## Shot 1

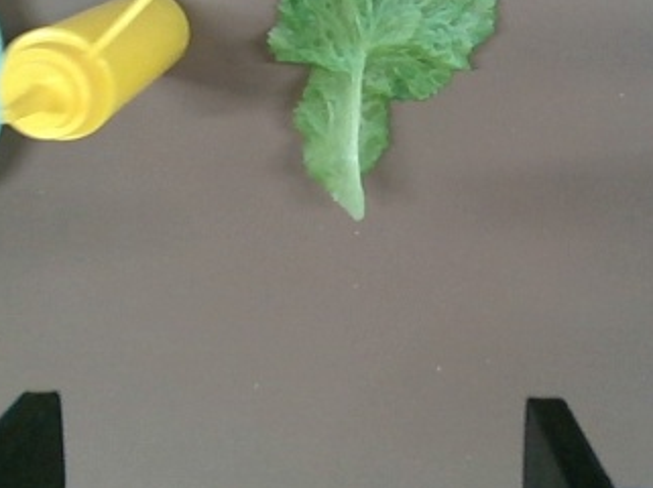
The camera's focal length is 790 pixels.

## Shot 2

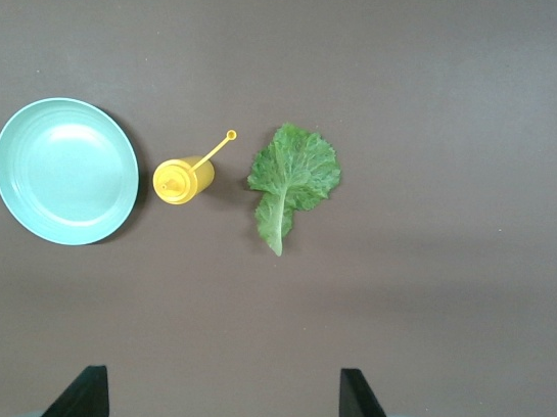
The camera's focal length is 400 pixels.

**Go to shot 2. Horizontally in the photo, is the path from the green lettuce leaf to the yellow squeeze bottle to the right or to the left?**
left

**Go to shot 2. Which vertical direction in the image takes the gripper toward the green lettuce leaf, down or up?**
up

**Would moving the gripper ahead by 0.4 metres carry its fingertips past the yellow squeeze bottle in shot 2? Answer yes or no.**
yes

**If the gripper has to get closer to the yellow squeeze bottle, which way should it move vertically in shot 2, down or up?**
up

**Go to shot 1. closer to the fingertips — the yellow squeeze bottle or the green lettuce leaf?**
yellow squeeze bottle

